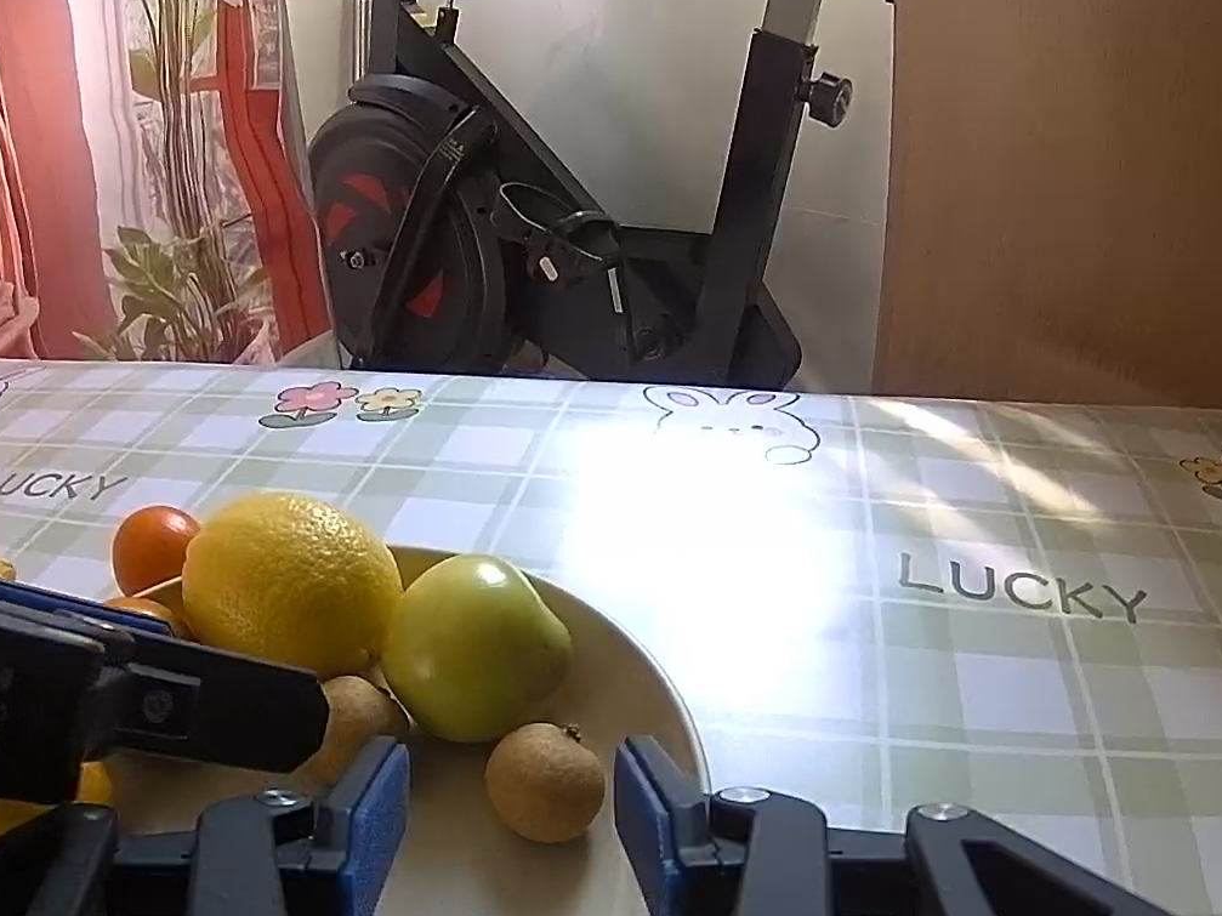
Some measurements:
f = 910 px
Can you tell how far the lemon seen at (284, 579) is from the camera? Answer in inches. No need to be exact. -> Roughly 8 inches.
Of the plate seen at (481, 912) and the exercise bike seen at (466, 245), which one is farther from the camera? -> The exercise bike, by depth.
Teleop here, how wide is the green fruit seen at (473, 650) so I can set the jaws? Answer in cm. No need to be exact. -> Roughly 4 centimetres.
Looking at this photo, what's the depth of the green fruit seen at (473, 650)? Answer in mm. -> 206 millimetres from the camera.
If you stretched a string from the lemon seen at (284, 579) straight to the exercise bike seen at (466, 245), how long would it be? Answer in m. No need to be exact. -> Around 0.99 metres, point to point.
